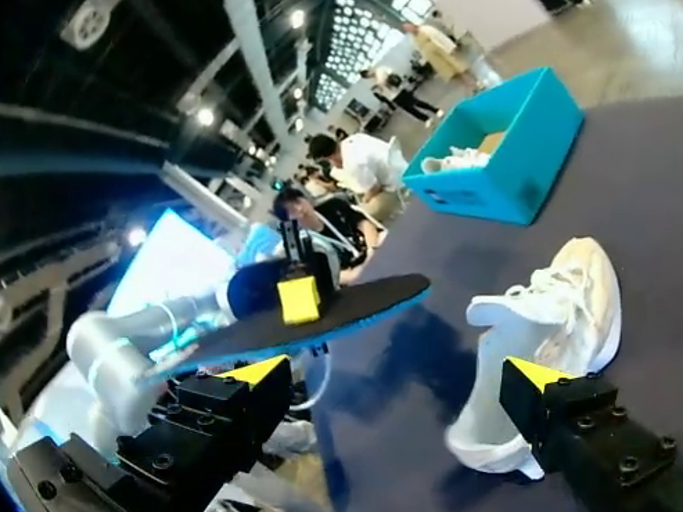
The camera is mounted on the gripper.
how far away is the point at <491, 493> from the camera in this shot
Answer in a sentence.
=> The point at <491, 493> sits about 217 mm away.
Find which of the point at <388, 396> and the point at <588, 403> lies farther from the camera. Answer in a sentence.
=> The point at <388, 396> is further.
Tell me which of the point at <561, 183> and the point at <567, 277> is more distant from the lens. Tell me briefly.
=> Farther: the point at <561, 183>
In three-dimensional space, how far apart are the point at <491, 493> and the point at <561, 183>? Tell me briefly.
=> Estimated: 495 mm.
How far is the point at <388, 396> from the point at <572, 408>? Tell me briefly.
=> roughly 494 mm
